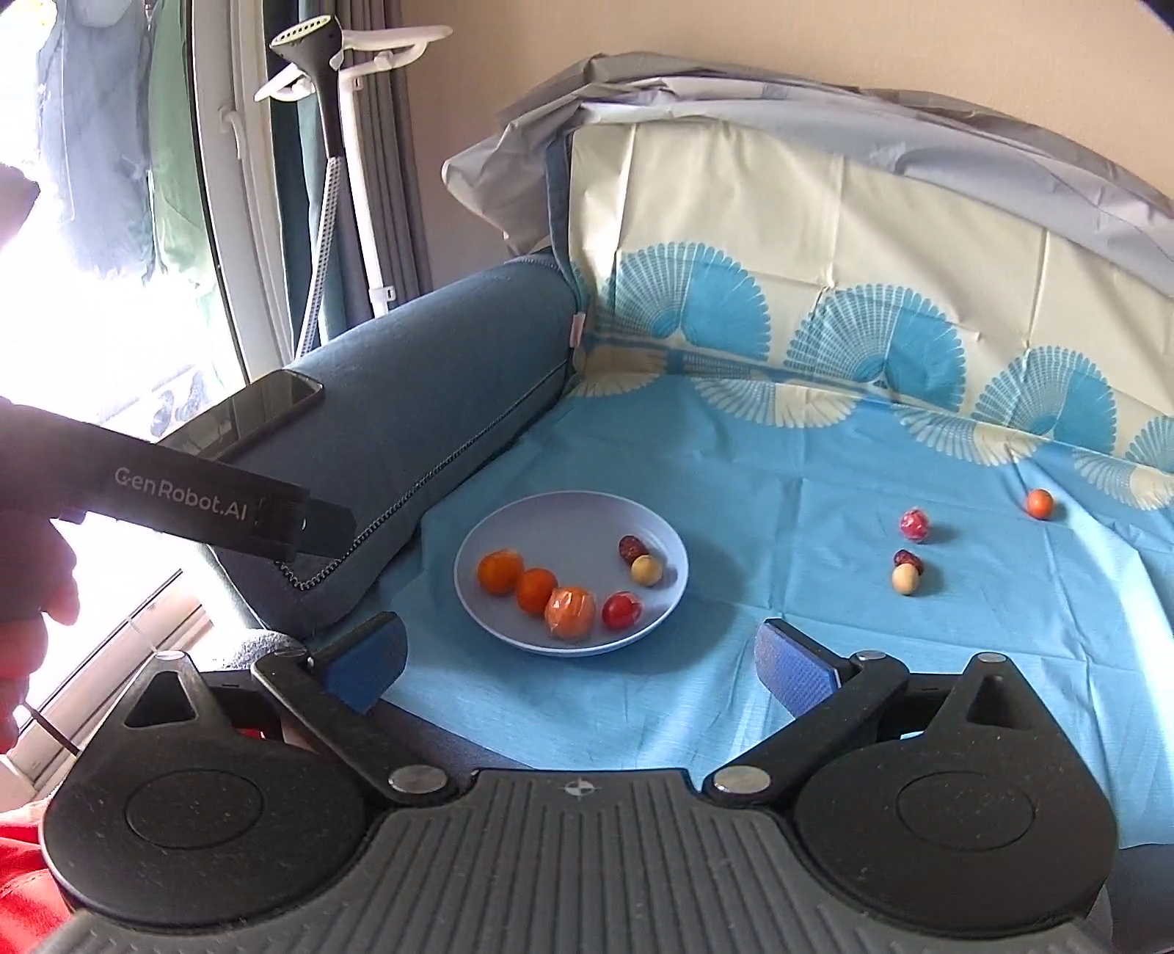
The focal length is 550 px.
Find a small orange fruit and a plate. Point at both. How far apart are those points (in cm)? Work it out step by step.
Small orange fruit: pixel (499, 571), depth: about 44.8 cm
Plate: pixel (569, 531), depth: about 51.7 cm
Gap in the image plane: about 6.3 cm
Depth gap = 51.7 - 44.8 = 6.9 cm
Distance = sqrt(gap in the image plane^2 + depth gap^2) = sqrt(6.3^2 + 6.9^2) = 9.3 cm
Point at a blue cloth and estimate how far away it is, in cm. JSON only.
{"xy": [784, 518], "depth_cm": 53.3}
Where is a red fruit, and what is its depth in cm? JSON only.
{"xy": [621, 610], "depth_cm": 41.4}
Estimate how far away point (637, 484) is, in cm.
59.0
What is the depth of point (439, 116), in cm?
92.7
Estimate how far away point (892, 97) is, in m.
0.574
